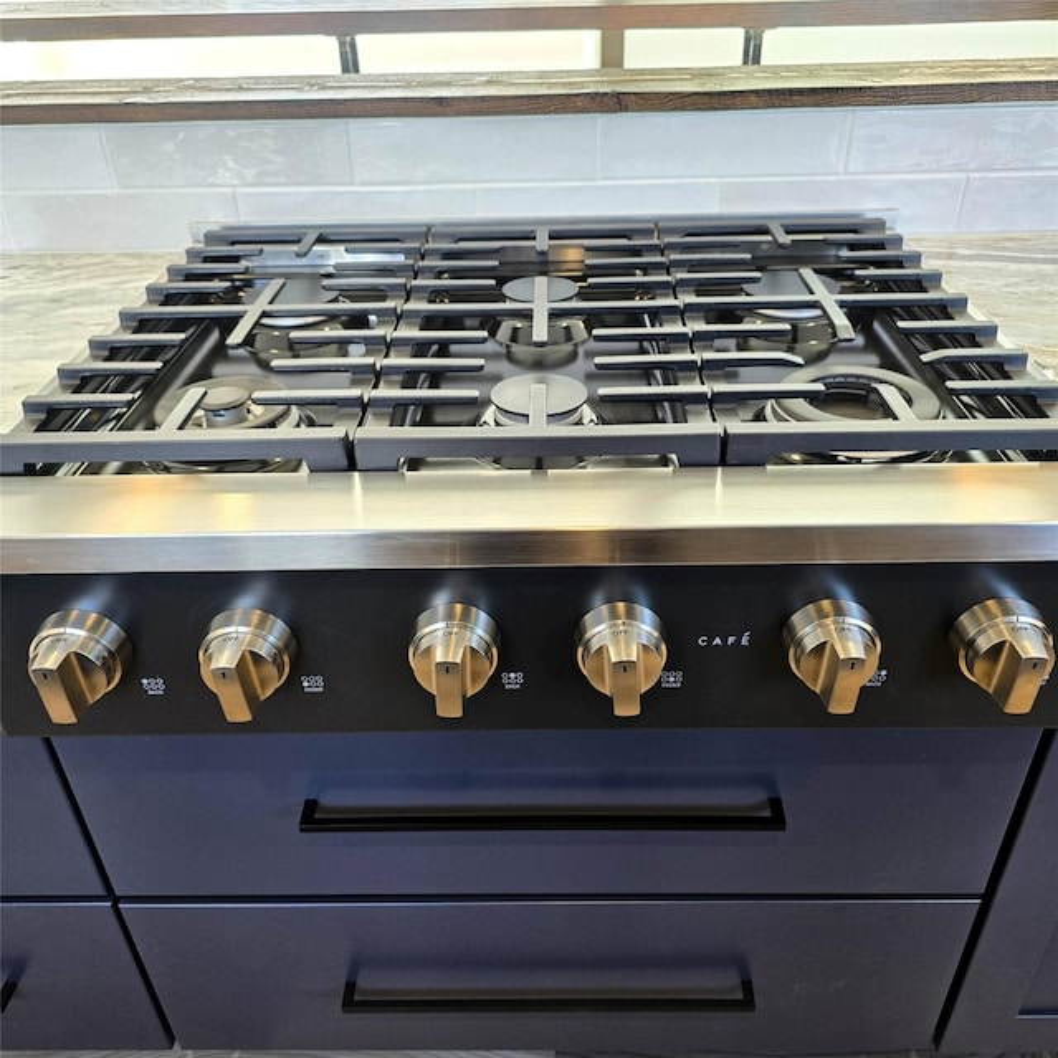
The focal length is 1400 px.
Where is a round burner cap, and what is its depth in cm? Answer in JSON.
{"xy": [853, 395], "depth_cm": 119.0}
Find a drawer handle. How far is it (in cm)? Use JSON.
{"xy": [536, 817], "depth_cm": 116.9}
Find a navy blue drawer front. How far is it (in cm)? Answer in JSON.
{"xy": [552, 810], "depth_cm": 117.1}
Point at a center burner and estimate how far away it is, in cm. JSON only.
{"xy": [539, 402], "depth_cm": 110.6}
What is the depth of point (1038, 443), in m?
1.040
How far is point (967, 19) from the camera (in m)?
1.490
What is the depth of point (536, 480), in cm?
103.7
